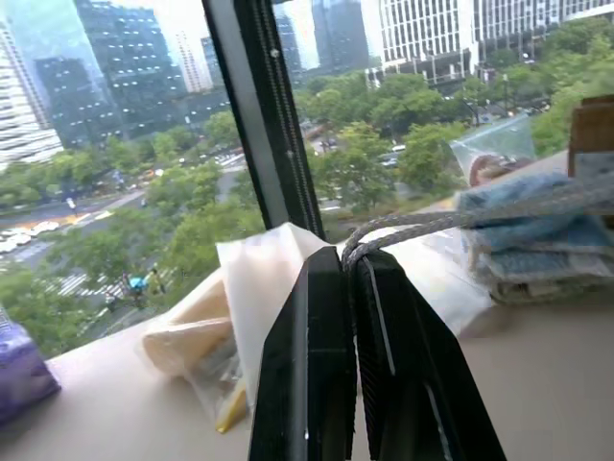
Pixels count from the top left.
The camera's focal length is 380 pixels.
**Question:** Could you figure out which of the surface at <381, 160> and the surface at <525, 279> is farther away?
**Answer:** the surface at <381, 160>

**Question:** Give an estimate of the distance between the surface at <243, 121> and the surface at <396, 270>. (in centimeters) No need to be exact. Write numbers in words.
**Answer:** seventy-four centimetres

**Question:** Say how far the surface at <562, 38> is from the surface at <197, 309>. (in centimeters) No need to be exact. Write numbers in words.
**Answer:** one hundred fourteen centimetres

**Question:** From where this photo was taken, how far away is the surface at <562, 38> (centimeters)? No need to be exact. Write numbers in words.
**Answer:** ninety-six centimetres

**Question:** Check if the surface at <243, 121> is closer to camera than the surface at <480, 241>.
**Answer:** nope

**Question:** Which has more distance from the camera: the surface at <396, 270> or the surface at <197, 309>?
**Answer:** the surface at <197, 309>

